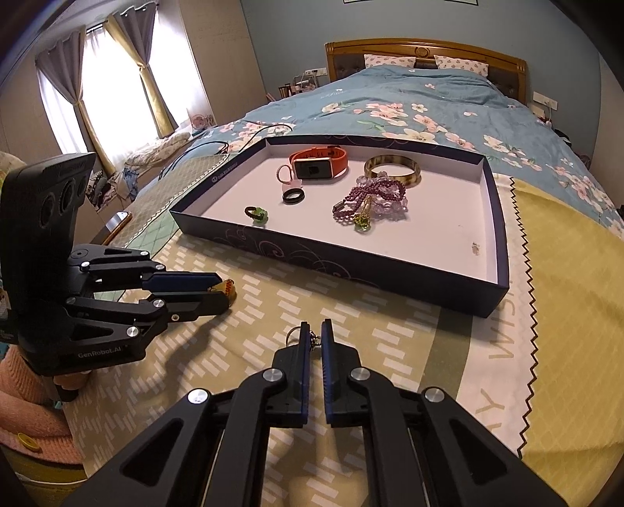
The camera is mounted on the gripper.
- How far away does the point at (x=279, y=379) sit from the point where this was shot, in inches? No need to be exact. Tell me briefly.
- The camera is 3 inches from the point at (x=279, y=379).
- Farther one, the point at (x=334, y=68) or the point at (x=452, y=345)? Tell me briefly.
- That's the point at (x=334, y=68).
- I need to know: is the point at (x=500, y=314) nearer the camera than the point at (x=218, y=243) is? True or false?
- true
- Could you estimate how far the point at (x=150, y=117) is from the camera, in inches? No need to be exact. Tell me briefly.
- It's roughly 65 inches from the lens.
